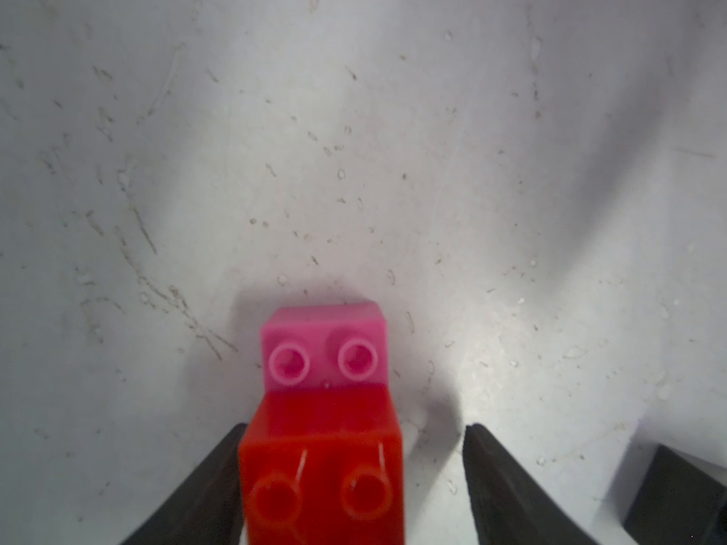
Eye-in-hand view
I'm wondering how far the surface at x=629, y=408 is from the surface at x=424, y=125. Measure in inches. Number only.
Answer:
4.4
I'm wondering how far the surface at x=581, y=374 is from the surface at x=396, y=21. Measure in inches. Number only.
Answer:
4.7
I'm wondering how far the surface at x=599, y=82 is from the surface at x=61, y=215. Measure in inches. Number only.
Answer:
6.4
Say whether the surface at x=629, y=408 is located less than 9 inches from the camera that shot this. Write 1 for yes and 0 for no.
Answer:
1
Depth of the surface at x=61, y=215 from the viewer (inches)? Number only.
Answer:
3.5
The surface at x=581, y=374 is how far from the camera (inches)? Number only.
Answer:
4.0
